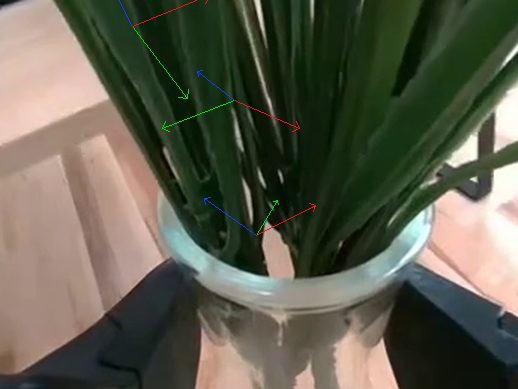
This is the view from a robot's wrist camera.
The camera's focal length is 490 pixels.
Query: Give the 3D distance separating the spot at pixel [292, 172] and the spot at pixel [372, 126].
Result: 1.7 centimeters
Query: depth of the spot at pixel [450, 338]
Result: 7.3 centimeters
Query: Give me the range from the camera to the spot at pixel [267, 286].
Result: 7.4 centimeters
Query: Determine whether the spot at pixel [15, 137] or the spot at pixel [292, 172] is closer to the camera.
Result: The spot at pixel [292, 172]
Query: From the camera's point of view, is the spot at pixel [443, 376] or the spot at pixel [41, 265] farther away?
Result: The spot at pixel [41, 265]
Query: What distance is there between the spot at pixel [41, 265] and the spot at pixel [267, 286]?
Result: 30.8 centimeters
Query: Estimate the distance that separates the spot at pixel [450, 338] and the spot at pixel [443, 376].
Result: 0.7 centimeters
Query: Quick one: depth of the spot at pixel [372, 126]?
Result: 6.4 centimeters
